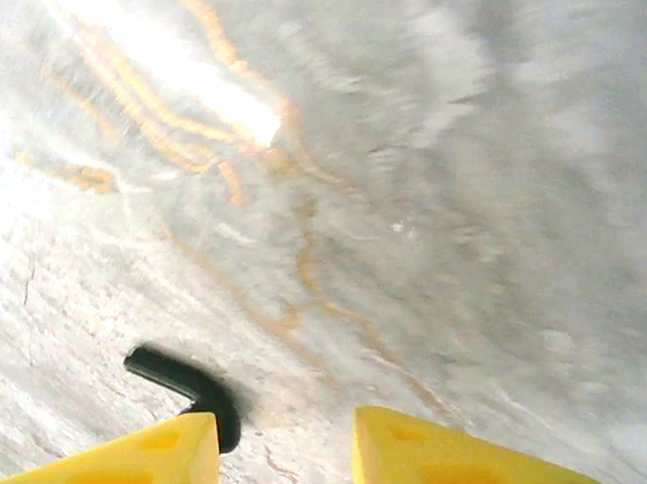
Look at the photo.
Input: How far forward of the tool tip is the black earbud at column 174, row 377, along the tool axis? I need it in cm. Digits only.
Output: 3.1
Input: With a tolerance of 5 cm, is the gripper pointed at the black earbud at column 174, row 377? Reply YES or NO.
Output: YES.
